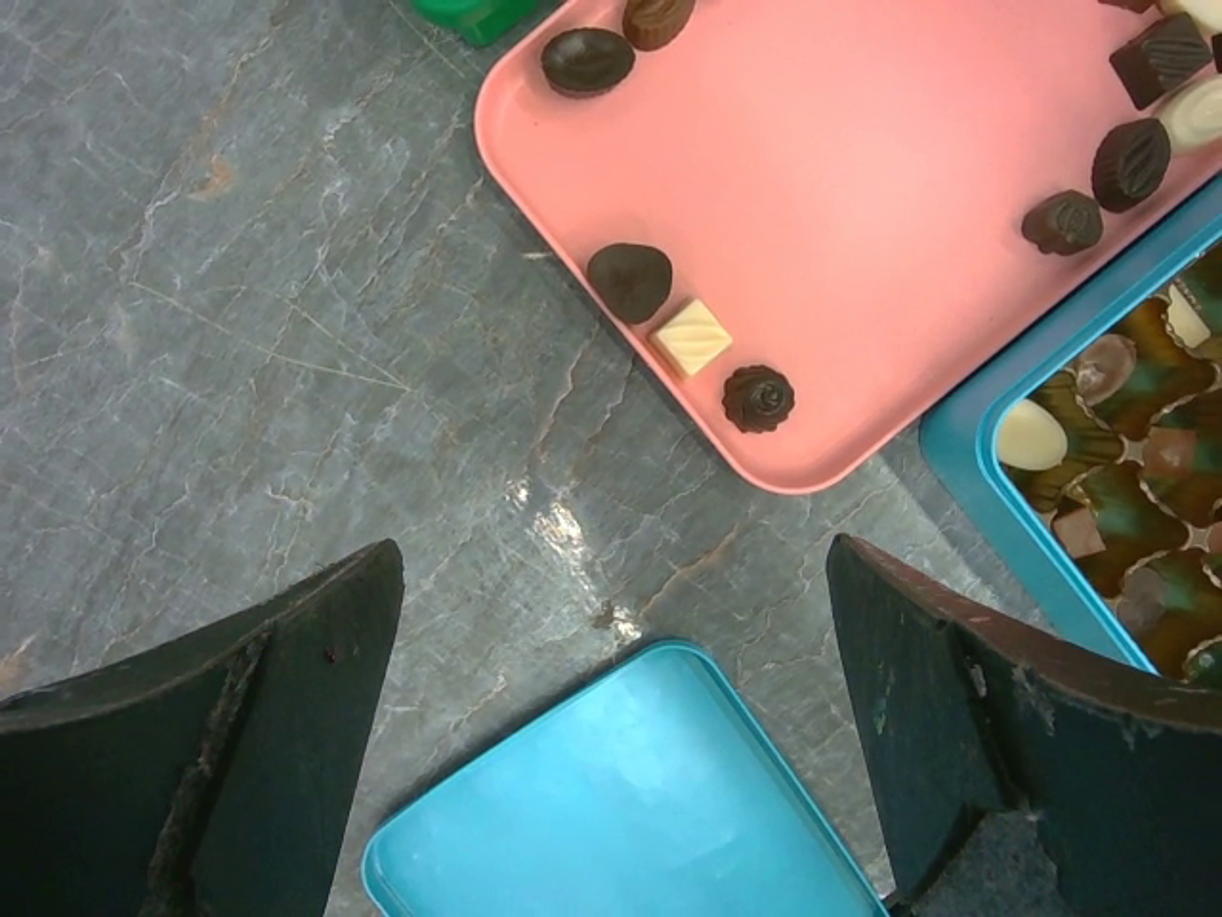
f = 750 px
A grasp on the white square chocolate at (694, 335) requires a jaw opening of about 0.025 m.
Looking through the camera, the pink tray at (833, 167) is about 0.313 m away.
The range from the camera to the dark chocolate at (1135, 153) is 0.299 m.
